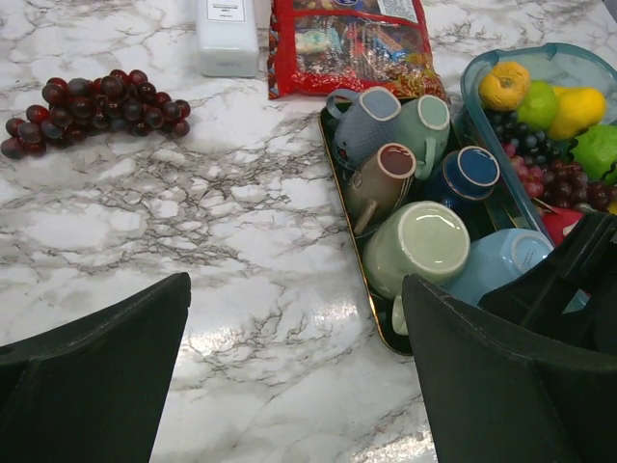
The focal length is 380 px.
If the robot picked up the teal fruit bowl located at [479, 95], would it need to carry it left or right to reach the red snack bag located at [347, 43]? left
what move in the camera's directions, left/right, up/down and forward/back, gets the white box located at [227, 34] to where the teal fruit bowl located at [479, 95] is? right 31.8 cm, down 6.7 cm, forward 2.2 cm
